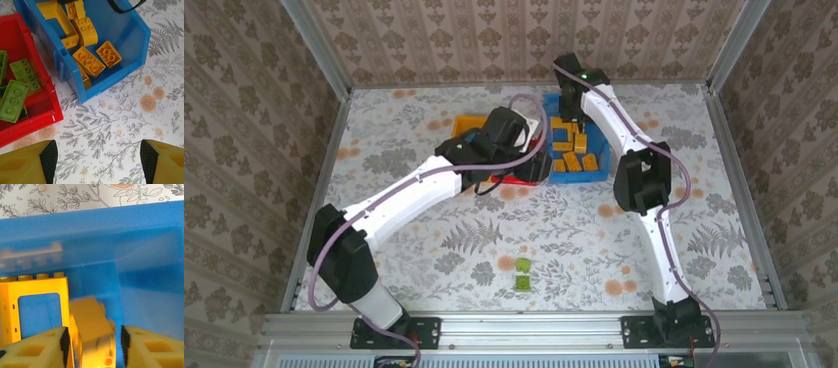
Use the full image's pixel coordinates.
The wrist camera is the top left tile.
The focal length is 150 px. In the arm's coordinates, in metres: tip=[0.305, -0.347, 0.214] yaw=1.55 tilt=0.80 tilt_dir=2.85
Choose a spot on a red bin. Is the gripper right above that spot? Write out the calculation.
Red bin: pixel (10, 134)
Going straight down, the gripper lands at: (70, 143)
Error right in the image ≈ -0.093 m
Error up in the image ≈ 0.014 m
Image right, in the arm's axes = (cos(yaw), sin(yaw)) = (cos(1.55), sin(1.55)) = (0.021, 1.000)
Image up, in the arm's axes = (-sin(yaw), cos(yaw)) = (-1.000, 0.021)
Move = error right · image right + error up · image up = -0.093 · (0.021, 1.000) + 0.014 · (-1.000, 0.021) = (-0.016, -0.093) m
Goal = tip + move = (0.305, -0.347) + (-0.016, -0.093) = (0.289, -0.440) m
Distance to move = √((-0.016)² + (-0.093)²) = 0.094 m
Lined up (within 0.02 m)? 0.094 ≥ 0.02, so no
